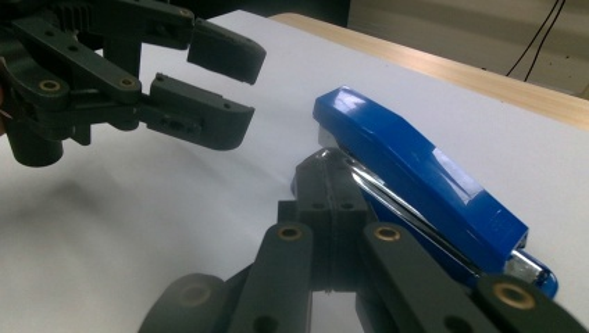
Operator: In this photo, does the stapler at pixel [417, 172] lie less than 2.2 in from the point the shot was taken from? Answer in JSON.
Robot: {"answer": false}
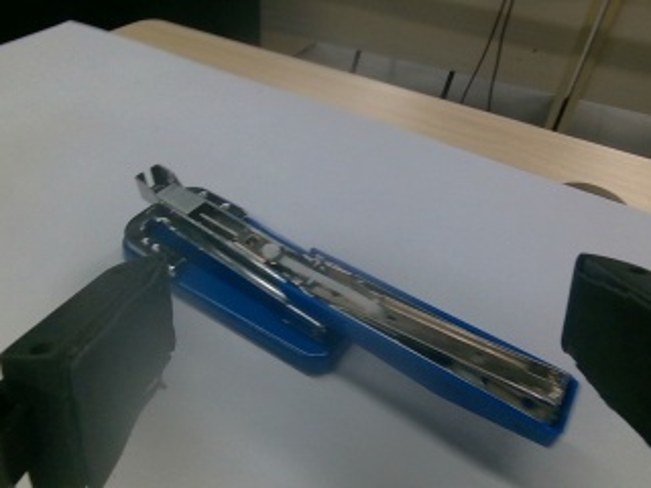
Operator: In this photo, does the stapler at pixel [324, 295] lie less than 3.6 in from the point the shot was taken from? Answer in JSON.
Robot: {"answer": false}
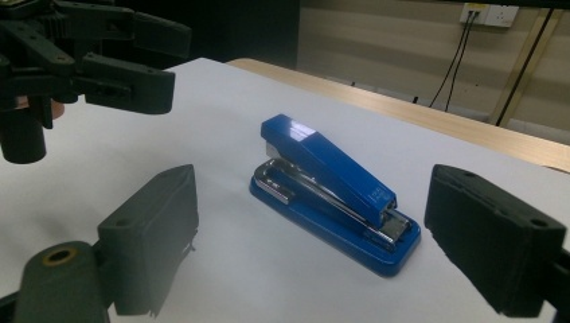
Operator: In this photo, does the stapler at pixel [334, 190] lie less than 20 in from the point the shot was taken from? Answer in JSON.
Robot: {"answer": true}
